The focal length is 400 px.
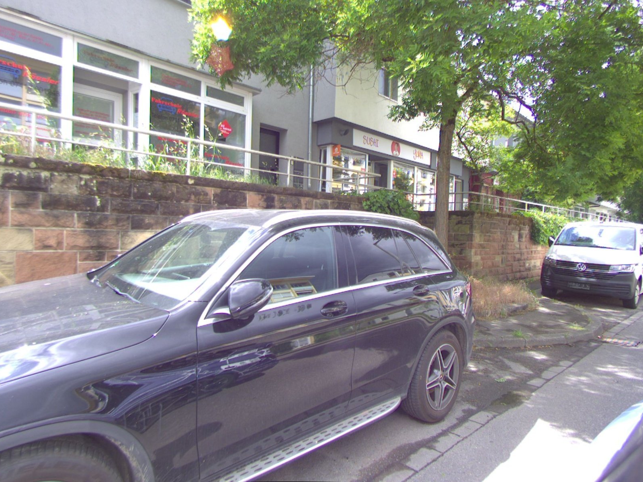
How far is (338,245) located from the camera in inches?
105

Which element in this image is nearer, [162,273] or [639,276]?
[162,273]

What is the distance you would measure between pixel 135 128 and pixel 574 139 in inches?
222

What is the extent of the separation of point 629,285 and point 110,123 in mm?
10405

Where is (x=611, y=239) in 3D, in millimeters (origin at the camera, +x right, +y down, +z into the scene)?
(6978, -35, 10216)

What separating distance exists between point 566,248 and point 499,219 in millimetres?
1598

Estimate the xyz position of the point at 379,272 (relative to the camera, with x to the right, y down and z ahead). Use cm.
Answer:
(46, 24, 327)

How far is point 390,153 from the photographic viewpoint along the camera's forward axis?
1397 cm

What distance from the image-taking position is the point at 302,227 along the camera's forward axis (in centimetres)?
248

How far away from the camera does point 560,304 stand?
8310 mm

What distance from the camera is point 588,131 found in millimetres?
5617

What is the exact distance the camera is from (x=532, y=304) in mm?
7950

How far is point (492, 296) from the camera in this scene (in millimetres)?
6820

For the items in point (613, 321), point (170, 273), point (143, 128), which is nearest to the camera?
point (170, 273)

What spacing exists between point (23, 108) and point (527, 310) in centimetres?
782

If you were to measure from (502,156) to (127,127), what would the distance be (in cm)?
1033

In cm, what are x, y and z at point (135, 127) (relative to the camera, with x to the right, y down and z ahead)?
(-201, -118, 414)

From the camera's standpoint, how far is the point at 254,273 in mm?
3493

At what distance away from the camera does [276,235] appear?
2340 millimetres

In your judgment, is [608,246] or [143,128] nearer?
[143,128]

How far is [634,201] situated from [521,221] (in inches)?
1029

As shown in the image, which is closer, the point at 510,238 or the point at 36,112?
the point at 36,112

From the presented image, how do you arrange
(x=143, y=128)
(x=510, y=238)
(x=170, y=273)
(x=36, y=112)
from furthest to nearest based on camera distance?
(x=510, y=238)
(x=143, y=128)
(x=36, y=112)
(x=170, y=273)
